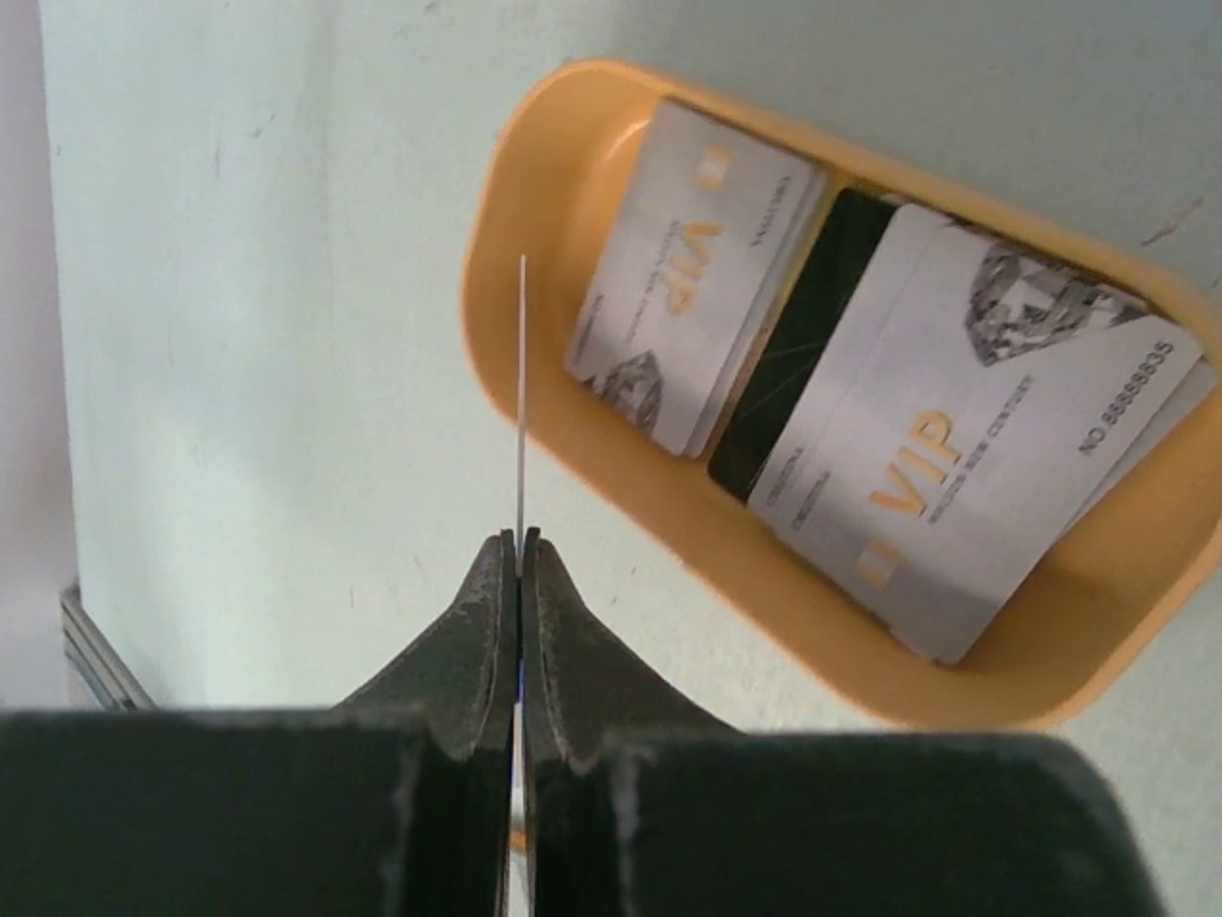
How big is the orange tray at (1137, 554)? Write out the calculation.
Actual span ≈ 18.9 cm
Edge pixels: (467, 272), (1214, 568)
Span in the image = √((1214 - 467)² + (568 - 272)²) = 804 px
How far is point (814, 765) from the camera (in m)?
0.032
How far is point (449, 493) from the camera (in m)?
0.344
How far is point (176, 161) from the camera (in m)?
0.493
